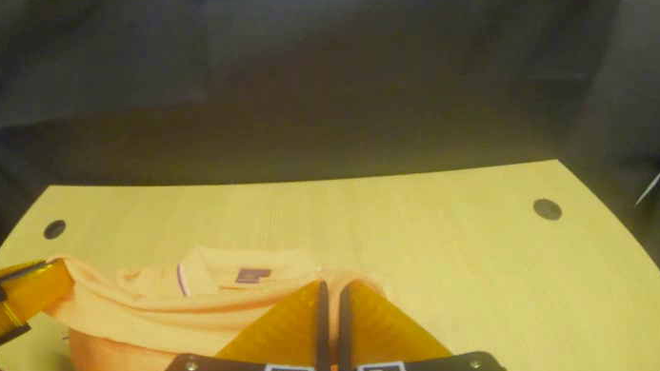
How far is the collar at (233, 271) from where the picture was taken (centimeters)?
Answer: 34.4 cm
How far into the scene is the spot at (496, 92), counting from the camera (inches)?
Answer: 15.4 in
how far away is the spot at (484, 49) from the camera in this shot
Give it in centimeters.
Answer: 33.9 cm
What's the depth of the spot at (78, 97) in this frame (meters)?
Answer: 0.354 m
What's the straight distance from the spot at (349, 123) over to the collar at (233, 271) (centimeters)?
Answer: 27.4 cm
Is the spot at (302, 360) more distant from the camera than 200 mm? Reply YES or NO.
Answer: NO
